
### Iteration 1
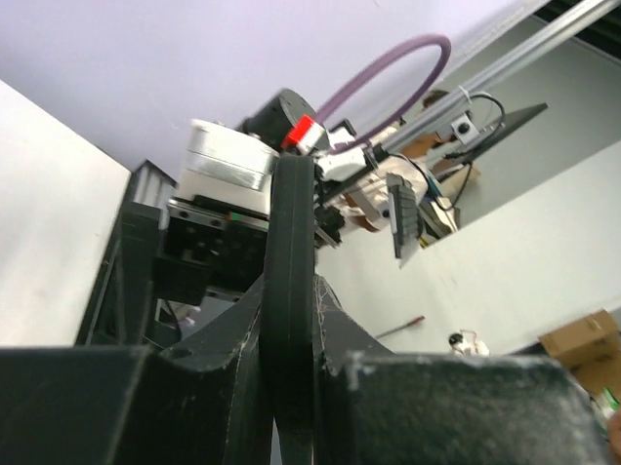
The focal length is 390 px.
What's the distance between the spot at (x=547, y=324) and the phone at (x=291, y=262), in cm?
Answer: ~242.2cm

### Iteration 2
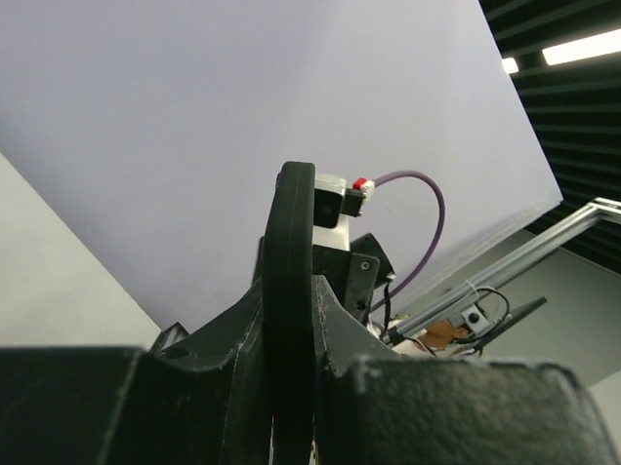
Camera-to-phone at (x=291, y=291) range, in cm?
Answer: ~9.0cm
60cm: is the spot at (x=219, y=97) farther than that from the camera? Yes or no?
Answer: yes
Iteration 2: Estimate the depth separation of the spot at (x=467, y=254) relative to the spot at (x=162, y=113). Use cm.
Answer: ~18.4cm
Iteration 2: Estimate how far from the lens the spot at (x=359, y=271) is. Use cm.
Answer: ~30.4cm
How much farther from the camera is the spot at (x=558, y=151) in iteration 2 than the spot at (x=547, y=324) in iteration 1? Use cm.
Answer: 103.5cm
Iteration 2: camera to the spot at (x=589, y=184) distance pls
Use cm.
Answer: ~301.5cm
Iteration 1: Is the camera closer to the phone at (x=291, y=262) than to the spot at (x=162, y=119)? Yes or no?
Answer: yes
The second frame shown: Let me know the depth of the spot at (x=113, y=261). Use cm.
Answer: ~81.0cm
